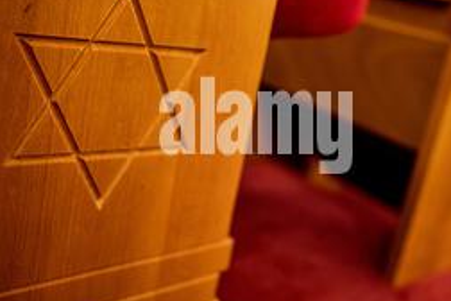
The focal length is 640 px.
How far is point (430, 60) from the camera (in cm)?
99.2
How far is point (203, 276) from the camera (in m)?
0.685
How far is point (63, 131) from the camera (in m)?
0.518
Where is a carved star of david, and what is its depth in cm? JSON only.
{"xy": [101, 95], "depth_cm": 52.7}
